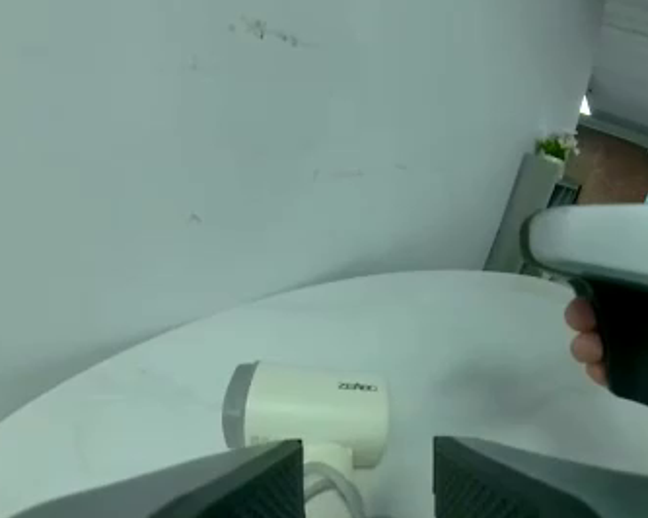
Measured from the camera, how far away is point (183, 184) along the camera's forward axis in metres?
0.27

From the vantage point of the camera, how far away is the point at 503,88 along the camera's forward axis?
58.7 centimetres

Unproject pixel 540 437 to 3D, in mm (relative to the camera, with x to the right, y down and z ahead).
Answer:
(224, 184, 223)

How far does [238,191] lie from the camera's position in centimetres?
31.3

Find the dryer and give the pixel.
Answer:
(312, 407)

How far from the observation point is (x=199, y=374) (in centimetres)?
27.3

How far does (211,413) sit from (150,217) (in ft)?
0.62

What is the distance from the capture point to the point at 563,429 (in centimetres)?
22.9

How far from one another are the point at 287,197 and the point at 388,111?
0.20 metres

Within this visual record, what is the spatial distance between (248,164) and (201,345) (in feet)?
0.66

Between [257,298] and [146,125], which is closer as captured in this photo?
[146,125]

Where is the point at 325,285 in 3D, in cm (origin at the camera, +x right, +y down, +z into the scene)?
(0.3, 3.9, 43.9)

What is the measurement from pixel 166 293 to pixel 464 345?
363 millimetres

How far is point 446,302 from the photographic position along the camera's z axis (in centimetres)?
42.9

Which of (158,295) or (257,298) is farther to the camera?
(257,298)

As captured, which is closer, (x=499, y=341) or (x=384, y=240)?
(x=499, y=341)

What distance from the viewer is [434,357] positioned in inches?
12.72

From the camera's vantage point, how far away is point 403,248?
1.910 feet
